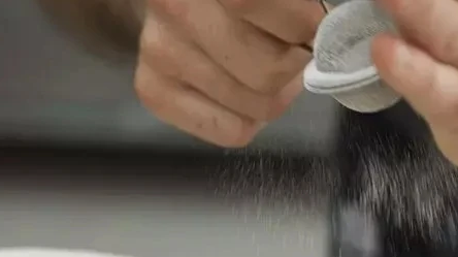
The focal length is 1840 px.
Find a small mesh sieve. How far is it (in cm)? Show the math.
Position in the image: (350, 58)
Edge pixels: (348, 1), (355, 110)
Size in pixels = sqrt((355 - 348)^2 + (110 - 1)^2) = 109 px
Actual size ≈ 4.0 cm
Distance from the camera = focal length * actual size / size in pixels = 1840 * 4.0 / 109 = 67.5 cm
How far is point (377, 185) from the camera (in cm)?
91.1
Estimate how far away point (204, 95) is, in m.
0.833
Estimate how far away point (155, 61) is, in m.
0.839
